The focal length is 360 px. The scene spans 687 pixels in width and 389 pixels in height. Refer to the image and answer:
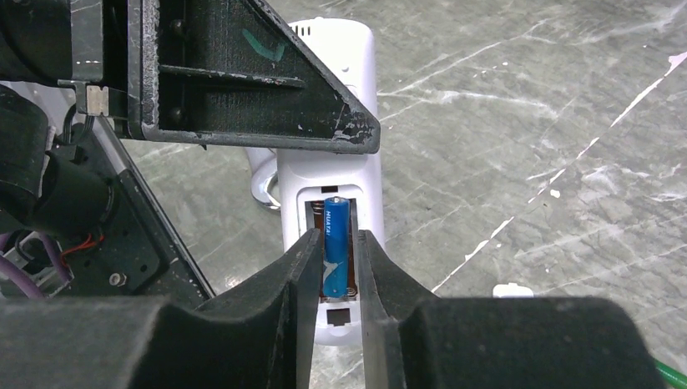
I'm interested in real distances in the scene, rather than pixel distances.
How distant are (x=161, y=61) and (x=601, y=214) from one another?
11.63 inches

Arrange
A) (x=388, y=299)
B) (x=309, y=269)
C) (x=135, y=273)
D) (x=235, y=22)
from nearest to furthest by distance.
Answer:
(x=388, y=299), (x=309, y=269), (x=235, y=22), (x=135, y=273)

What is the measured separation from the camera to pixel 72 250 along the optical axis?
0.32 metres

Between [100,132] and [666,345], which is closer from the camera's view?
[666,345]

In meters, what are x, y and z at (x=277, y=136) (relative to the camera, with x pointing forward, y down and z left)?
(0.136, -0.022, 0.025)

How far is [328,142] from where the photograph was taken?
137 millimetres

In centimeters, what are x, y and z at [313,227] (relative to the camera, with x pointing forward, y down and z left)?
(15.4, 1.4, 1.3)

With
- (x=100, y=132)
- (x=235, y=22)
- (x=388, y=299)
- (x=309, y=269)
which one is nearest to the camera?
(x=388, y=299)

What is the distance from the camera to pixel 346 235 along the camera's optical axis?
14.8 cm

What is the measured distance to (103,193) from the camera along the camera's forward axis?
0.32 m

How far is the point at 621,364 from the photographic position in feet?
0.10

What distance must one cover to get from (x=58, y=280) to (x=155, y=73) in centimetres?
30.2

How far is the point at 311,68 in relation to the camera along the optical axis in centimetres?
13.4

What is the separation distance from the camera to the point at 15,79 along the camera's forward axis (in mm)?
150

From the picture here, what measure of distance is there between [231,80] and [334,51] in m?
0.04

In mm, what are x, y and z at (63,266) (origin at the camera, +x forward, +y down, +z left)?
(321, 63, 246)

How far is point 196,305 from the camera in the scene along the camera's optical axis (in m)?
0.29

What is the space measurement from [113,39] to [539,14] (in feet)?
1.17

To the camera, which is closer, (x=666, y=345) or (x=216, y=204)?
(x=666, y=345)

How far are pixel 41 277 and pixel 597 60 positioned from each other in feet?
1.73

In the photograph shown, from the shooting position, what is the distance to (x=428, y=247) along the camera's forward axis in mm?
278

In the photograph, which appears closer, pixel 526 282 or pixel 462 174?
pixel 526 282

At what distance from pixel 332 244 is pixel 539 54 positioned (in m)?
0.29
